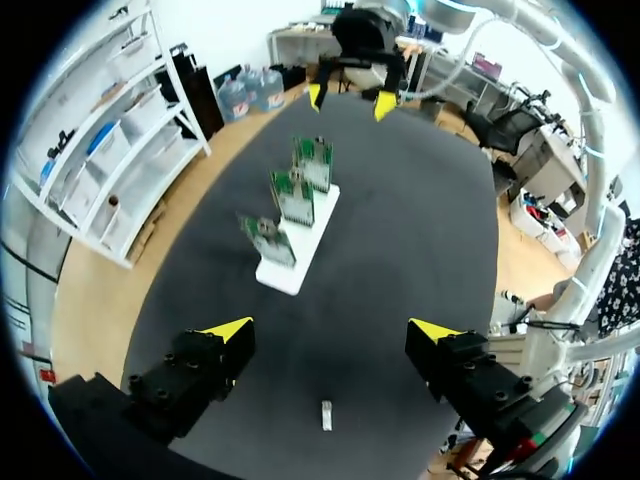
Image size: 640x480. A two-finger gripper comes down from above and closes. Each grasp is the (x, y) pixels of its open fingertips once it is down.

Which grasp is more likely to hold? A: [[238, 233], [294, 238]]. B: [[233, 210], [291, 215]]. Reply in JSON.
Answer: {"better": "A", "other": "misses"}

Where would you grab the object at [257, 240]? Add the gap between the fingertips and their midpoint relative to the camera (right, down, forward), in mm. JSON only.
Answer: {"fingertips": [[237, 226], [297, 243]], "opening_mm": 83, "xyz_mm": [-77, -12, 244]}

